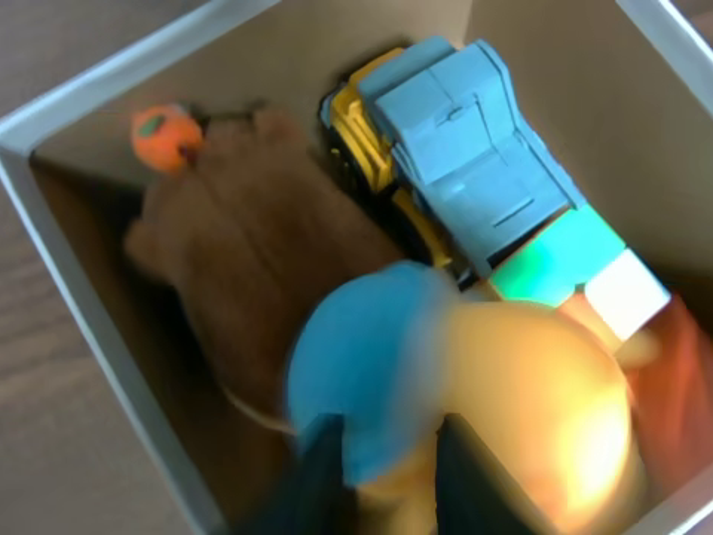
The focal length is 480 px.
On which side, left or right, of the fingers is the brown plush seen at (260,253)? Tell me briefly.
Answer: It's left for the brown plush seen at (260,253).
Estimate the straight-line distance from the gripper tips to the grey-blue truck seen at (474,141). Tell me briefly.
Answer: My estimate: 0.108 m.
Find: distance between gripper tips and the cube seen at (593,275). Tell me briefly.
Answer: About 0.108 m.
The box seen at (52,268): how do the jaws need to move on all three axes to get there? Tell me briefly.
Answer: Roughly 0.083 m left, 0.018 m up and 0.039 m forward.
What forward advance puts the fingertips level with the brown plush seen at (260,253)? Tell me briefly.
Answer: About 0.050 m along the axis.
